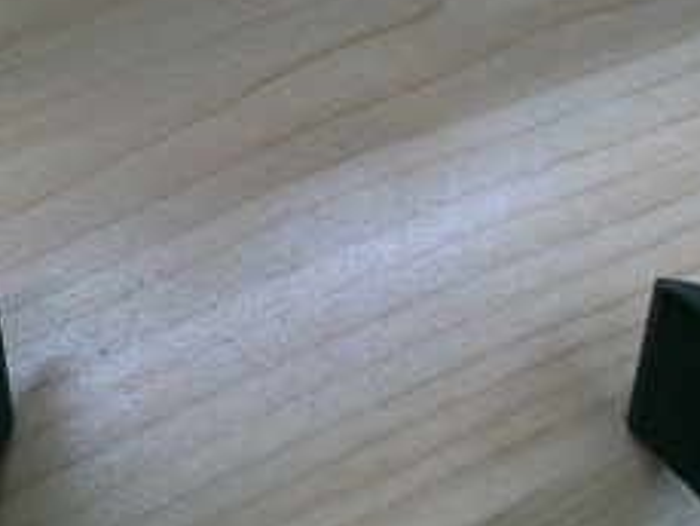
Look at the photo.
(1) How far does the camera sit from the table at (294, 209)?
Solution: 11.4 centimeters
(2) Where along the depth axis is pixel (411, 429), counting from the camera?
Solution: 10.0 centimeters
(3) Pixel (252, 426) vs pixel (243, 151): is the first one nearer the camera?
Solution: Yes
